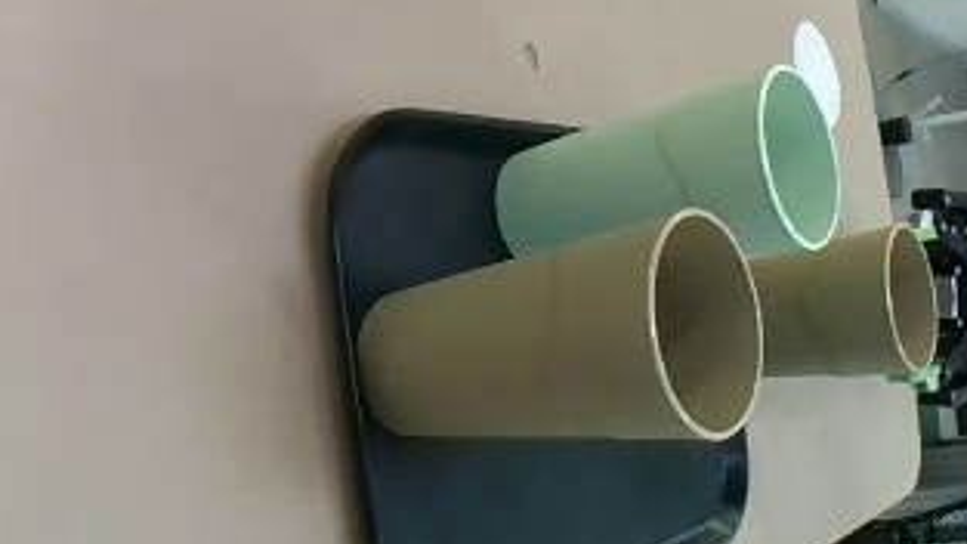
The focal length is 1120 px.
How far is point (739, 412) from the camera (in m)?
0.431
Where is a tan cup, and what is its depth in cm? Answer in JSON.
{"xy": [619, 332], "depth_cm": 38.7}
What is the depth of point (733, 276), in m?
0.446
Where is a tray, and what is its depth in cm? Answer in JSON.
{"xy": [502, 539], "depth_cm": 54.8}
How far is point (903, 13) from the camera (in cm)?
420.7
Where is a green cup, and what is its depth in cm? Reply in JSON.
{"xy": [743, 153], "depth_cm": 47.7}
